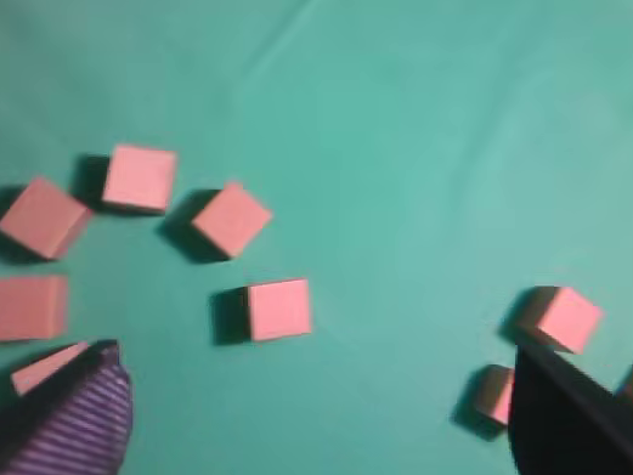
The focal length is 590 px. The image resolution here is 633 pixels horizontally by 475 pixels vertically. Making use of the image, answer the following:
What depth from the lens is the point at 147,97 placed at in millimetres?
342

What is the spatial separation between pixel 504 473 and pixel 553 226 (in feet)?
0.518

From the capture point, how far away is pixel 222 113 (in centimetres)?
35.0

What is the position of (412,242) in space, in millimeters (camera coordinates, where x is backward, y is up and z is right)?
(-374, -3, 60)

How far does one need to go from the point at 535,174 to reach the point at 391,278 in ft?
0.407

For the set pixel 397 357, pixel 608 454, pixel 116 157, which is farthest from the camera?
pixel 397 357

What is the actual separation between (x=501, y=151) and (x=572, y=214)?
2.54 inches

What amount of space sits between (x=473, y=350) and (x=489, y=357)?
11 mm

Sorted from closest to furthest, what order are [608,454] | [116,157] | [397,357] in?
1. [608,454]
2. [116,157]
3. [397,357]

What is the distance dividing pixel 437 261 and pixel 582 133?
5.50 inches

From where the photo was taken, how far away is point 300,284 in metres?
0.326

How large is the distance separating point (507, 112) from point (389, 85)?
3.29 inches

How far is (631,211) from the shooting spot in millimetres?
407

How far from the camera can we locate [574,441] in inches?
3.71

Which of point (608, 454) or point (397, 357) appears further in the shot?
point (397, 357)

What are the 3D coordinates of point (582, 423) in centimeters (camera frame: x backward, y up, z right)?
(-9.2, -2.8, 4.0)

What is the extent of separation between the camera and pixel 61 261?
0.329 meters

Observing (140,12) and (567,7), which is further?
(567,7)

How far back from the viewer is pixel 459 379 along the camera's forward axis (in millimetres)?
371

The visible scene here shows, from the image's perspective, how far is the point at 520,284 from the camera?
0.387 metres

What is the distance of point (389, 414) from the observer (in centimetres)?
36.1

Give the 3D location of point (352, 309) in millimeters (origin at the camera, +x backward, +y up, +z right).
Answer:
(-361, -43, 22)

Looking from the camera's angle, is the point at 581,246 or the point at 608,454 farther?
the point at 581,246
